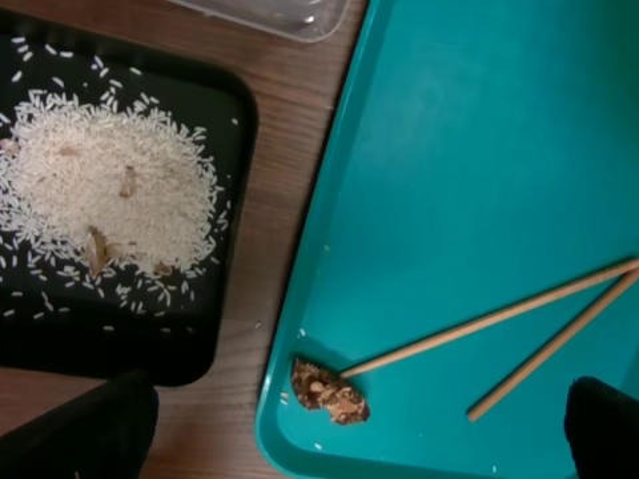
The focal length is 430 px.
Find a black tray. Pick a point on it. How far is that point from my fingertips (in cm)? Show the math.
Where the fingertips would meet: at (359, 393), depth ≈ 9.5 cm
Black tray: at (61, 343), depth ≈ 27.5 cm
Forward = object depth - fingertip depth = 27.5 - 9.5 = 18.0 cm
Right of the fingertips ≈ -19.3 cm
Down from the fingertips ≈ 3.3 cm
Straight-line distance = sqrt(forward^2 + right^2 + down^2) = sqrt(18.0^2 + (-19.3)^2 + 3.3^2) = 26.6 cm
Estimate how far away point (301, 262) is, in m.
0.282
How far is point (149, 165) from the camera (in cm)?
25.6
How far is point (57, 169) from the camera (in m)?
0.249
